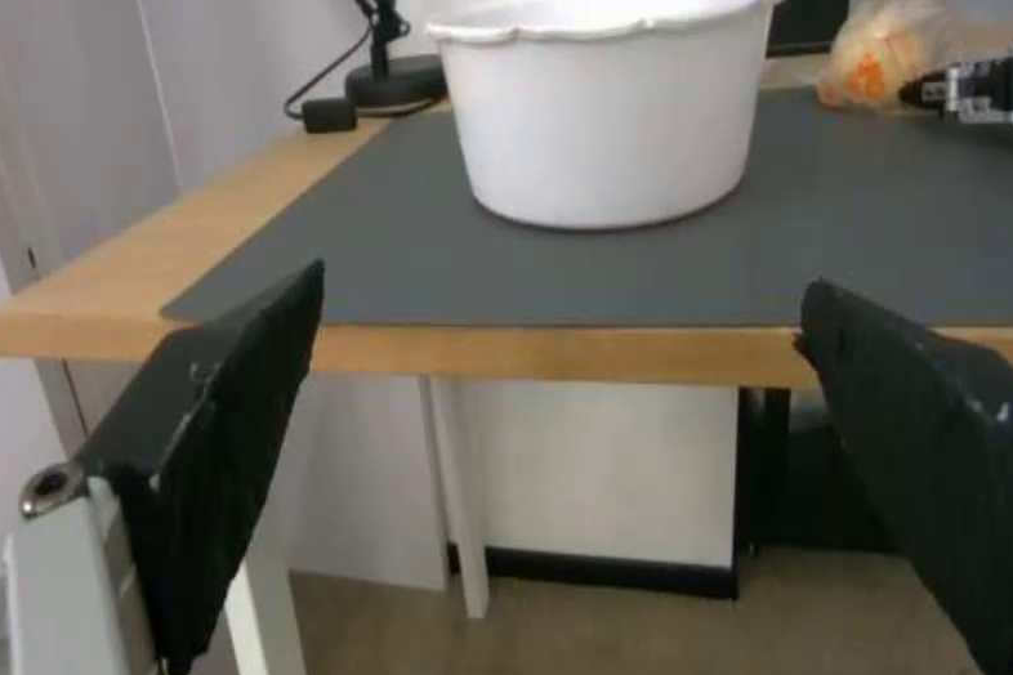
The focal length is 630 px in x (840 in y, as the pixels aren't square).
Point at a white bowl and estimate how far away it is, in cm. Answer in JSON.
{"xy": [605, 97], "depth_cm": 34.8}
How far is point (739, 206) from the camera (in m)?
0.399
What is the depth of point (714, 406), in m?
1.071
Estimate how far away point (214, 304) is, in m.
0.369
